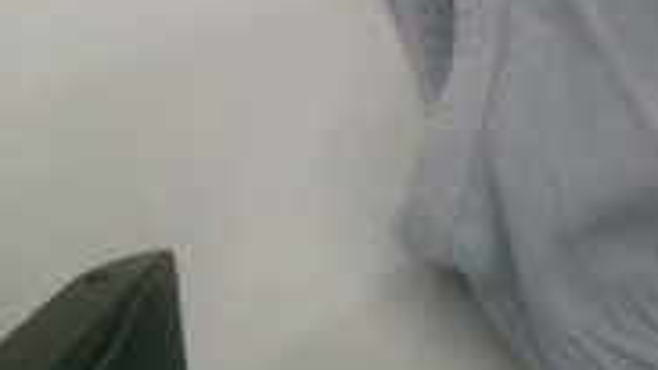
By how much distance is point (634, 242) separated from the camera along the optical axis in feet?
0.455

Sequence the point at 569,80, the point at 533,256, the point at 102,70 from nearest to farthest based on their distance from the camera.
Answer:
1. the point at 533,256
2. the point at 569,80
3. the point at 102,70

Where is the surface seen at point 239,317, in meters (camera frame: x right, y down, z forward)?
(-0.017, 0.026, 0.154)

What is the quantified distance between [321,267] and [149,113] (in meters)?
0.053

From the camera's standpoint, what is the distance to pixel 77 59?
0.610 ft

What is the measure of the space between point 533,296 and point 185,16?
0.110 m

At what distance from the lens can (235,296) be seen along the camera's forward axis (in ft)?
0.513

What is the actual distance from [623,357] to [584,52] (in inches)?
2.70

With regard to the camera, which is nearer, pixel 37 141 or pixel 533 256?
pixel 533 256

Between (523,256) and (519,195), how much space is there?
0.012 metres

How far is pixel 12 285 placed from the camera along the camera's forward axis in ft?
0.503

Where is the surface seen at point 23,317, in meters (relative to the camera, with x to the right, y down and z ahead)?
(-0.056, 0.025, 0.150)

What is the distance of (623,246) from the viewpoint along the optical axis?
138 mm

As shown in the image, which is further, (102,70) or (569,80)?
(102,70)

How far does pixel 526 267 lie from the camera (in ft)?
0.465

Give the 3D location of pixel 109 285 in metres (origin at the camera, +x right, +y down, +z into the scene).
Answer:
(-0.025, 0.012, 0.091)

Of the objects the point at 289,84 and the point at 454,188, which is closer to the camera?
the point at 454,188

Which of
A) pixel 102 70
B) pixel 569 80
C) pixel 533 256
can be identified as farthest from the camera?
pixel 102 70

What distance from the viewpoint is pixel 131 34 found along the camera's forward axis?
0.629 feet

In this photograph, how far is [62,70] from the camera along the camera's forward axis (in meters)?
0.184

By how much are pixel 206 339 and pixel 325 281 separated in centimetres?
2.6

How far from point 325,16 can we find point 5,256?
0.311 feet

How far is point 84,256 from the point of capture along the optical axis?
158mm
